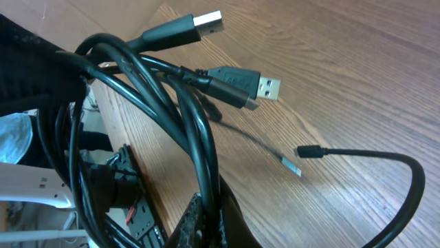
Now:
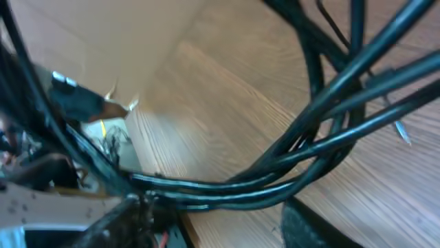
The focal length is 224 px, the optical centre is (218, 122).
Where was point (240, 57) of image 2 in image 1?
[226, 29]
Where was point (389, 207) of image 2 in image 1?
[360, 194]
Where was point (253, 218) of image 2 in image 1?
hidden
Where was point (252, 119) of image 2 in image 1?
hidden
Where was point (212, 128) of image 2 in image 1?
hidden
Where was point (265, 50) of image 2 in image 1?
[254, 25]
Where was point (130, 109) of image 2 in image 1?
hidden
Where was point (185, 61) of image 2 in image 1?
hidden
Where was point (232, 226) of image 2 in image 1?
hidden
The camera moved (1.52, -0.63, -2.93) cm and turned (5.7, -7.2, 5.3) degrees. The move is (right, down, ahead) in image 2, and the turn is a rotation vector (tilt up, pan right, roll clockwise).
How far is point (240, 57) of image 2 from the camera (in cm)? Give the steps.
Same point in image 1: (226, 29)
Lens distortion: small
Without the rotation = (226, 29) rotated by (-5.7, 7.2, -5.3) degrees = (246, 52)
Disparity in x = 246 - 240 = 6 px, too small to triangulate
Depth by eye ~ 64.9 cm
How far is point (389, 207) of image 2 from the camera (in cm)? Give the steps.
Same point in image 1: (360, 194)
Lens distortion: small
Without the rotation = (360, 194) rotated by (-5.7, 7.2, -5.3) degrees = (418, 211)
Disparity in x = 418 - 389 = 29 px
Pixels from centre = 418 - 218 = 200 px
Depth = (focal length * move right - pixels from centre * move ahead) / disparity = (224 * 1.52 - 200 * (-2.93)) / 29 = (340.48 - (-586)) / 29 = 926.48 / 29 = 31.9 cm
